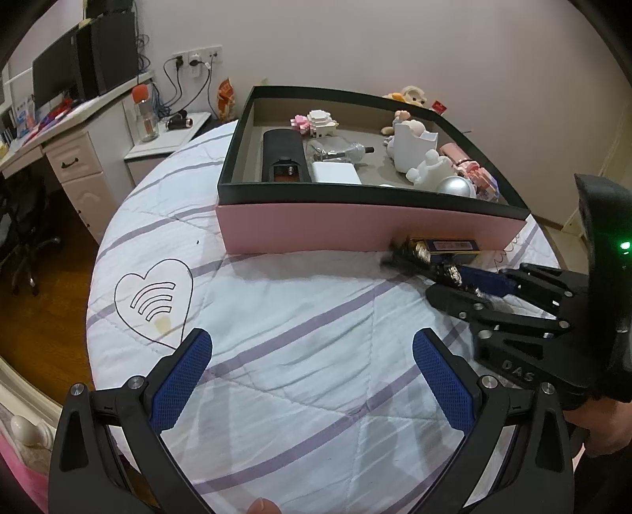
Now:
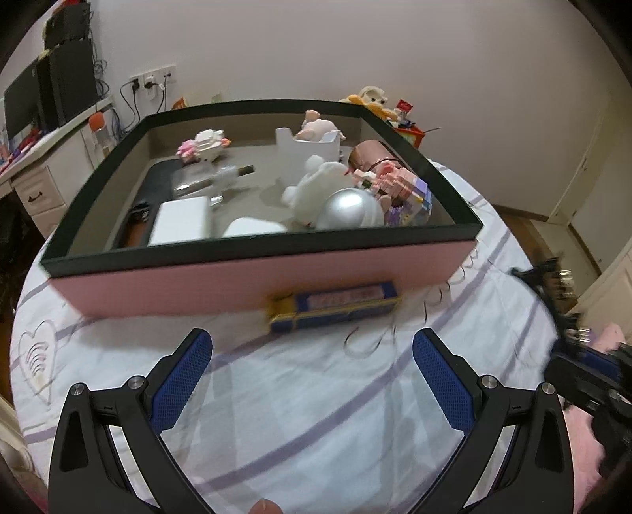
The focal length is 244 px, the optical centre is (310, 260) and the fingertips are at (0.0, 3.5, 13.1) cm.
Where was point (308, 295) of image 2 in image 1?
[432, 240]
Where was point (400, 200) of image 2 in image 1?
[481, 189]
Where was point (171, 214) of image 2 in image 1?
[329, 171]
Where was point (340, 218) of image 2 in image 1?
[454, 194]
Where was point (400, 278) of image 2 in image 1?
[479, 240]
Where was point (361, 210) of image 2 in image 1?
[467, 190]
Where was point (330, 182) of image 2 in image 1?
[444, 170]
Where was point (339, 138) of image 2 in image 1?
[437, 138]
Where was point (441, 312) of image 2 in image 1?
[504, 267]
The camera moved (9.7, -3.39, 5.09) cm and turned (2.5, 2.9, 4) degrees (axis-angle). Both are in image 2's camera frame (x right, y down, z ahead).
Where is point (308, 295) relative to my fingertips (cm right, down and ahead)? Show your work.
Same point in image 1: (432, 240)
Lens distortion: too large to triangulate
Depth ≈ 13.1 cm
Right of the camera = (x − centre x) × depth / focal length = (308 − 310) × 13.1 / 244 = -0.1 cm
Down from the camera = (y − centre y) × depth / focal length = (295 − 260) × 13.1 / 244 = 1.9 cm
Offset = (right, down, depth) − fingertips = (-0.1, 1.9, 13.1) − (0.0, 3.5, 13.1) = (-0.1, -1.6, 0.0) cm
If I closed now, would that point be between the fingertips? maybe
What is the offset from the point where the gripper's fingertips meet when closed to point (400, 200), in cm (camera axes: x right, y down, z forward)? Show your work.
Same point in image 1: (481, 189)
Lens distortion: too large to triangulate
Depth ≈ 15.7 cm
Right of the camera ≈ 6.3 cm
Down from the camera ≈ -4.1 cm
Offset = (right, down, depth) − fingertips = (6.3, -4.1, 15.7) − (0.0, 3.5, 13.1) = (6.3, -7.6, 2.6) cm
If I closed now, would that point be between the fingertips? no
